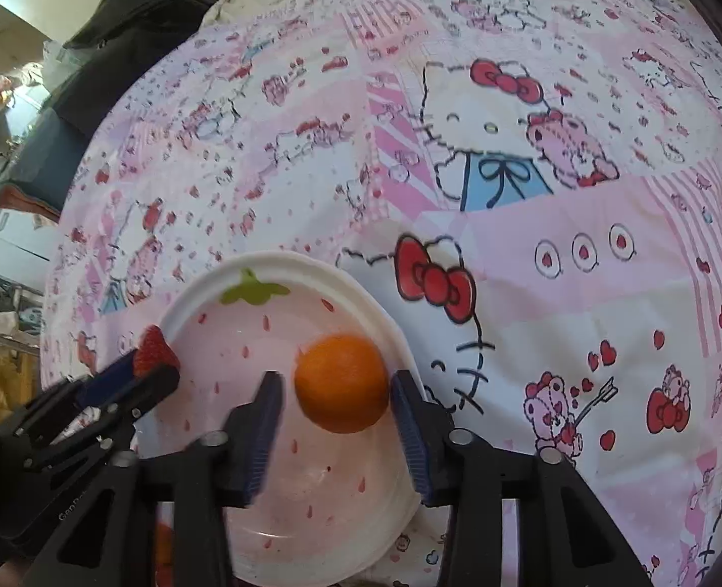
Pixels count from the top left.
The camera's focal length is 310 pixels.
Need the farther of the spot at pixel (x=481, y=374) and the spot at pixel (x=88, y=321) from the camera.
the spot at pixel (x=88, y=321)
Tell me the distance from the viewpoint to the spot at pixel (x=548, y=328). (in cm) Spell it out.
twelve centimetres
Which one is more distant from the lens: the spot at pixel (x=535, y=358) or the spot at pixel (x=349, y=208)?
the spot at pixel (x=349, y=208)
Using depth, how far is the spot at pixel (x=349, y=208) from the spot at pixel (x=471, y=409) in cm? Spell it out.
twelve centimetres
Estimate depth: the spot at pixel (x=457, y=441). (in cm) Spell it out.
seven centimetres
